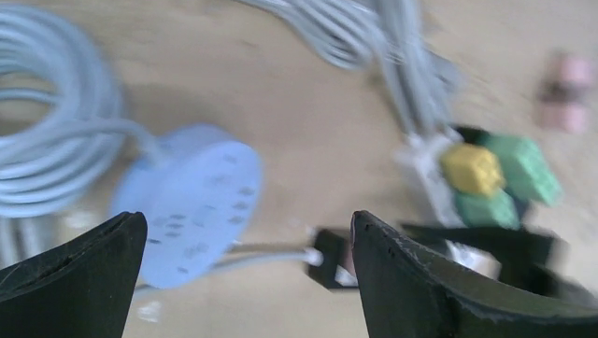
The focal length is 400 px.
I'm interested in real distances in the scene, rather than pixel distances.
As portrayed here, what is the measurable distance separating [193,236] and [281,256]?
116 millimetres

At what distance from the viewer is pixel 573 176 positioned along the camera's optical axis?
613mm

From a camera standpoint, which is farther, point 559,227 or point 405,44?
point 559,227

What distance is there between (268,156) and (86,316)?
0.244 metres

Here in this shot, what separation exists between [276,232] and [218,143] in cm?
13.5

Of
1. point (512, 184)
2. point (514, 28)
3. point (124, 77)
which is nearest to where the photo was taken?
point (124, 77)

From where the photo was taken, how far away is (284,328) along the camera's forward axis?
14.83 inches

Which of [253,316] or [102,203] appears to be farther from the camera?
[253,316]

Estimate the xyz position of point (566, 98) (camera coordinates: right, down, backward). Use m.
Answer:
(0.325, -0.086, -0.508)

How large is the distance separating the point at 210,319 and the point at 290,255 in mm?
86

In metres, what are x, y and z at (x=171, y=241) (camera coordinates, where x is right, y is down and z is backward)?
(-0.079, 0.044, -0.243)

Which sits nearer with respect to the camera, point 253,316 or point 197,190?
point 197,190

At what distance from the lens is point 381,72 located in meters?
0.384

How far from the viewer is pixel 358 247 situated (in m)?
0.142

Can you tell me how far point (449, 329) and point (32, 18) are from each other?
0.235 meters

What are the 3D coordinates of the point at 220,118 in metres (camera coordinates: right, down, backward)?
(-0.061, -0.039, -0.307)

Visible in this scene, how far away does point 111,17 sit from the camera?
253 millimetres

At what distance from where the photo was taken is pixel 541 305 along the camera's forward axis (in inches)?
2.70

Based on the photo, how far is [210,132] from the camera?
24.9 centimetres

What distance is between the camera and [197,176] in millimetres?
237

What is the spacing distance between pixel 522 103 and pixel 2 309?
1.855 ft

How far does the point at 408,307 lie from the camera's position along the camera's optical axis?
94 mm

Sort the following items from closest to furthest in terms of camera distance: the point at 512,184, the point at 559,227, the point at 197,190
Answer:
1. the point at 197,190
2. the point at 512,184
3. the point at 559,227
